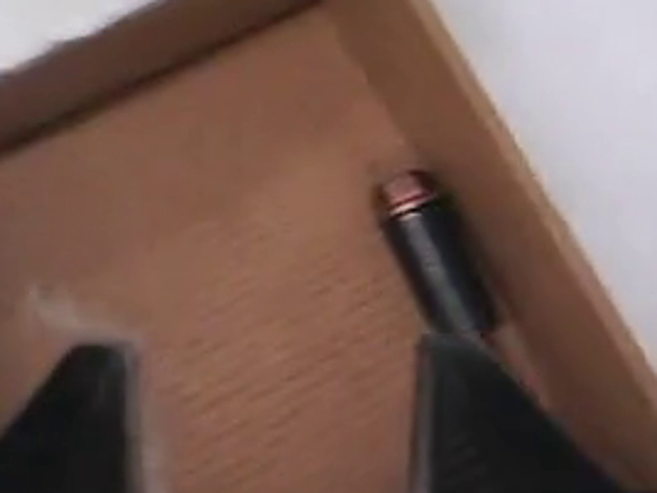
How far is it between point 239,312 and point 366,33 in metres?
0.081

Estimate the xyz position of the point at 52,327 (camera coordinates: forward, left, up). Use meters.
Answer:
(0.312, 0.071, -0.021)

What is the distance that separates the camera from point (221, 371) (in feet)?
1.041

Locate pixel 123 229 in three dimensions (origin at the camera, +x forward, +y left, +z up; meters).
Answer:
(0.318, 0.054, 0.004)

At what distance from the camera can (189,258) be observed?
0.319 meters

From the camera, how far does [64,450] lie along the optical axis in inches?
3.68

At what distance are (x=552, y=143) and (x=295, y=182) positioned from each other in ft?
0.242

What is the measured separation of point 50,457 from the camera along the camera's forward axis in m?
0.093

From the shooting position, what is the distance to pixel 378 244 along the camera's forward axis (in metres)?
0.327

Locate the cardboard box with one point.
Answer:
[96, 50]

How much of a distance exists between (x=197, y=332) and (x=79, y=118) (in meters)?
0.065

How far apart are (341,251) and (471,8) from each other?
0.081 meters

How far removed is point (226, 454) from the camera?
315mm

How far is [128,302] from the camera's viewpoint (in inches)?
12.42

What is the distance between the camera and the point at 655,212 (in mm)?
342
